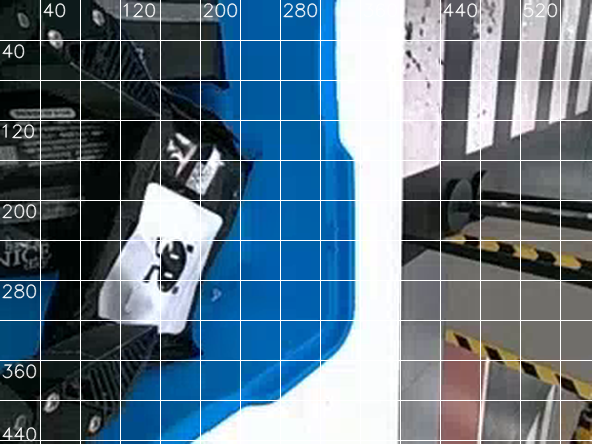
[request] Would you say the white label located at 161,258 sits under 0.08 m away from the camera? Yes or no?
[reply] No
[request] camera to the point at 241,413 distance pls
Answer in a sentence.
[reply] That's 0.30 m.
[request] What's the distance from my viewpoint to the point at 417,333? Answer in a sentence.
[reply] I'd estimate 2.29 m.
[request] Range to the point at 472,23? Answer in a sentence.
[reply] That's 2.08 m.
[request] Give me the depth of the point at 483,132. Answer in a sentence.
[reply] The depth is 2.45 m.
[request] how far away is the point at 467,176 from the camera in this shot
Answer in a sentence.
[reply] I'd say 2.40 m.
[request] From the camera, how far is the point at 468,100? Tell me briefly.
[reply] Close to 2.22 m.
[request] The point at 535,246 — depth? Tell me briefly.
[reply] 2.13 m from the camera.
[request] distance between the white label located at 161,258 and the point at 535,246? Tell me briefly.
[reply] approx 2.37 m
